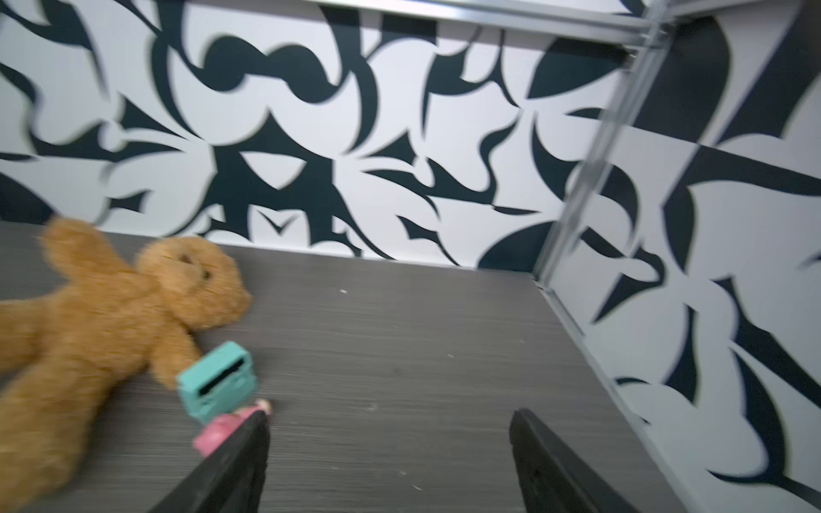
fingertips to the pink figurine at (223,424) (centimetres; count right and up and forward as positive):
-15.8, -16.9, 11.9
the teal toy at (218,383) forward distance from tips along the approach axis (centimetres):
15.2
the teal toy at (218,383) L-R distance from jaws (centimetres; positive means right):
-17.7
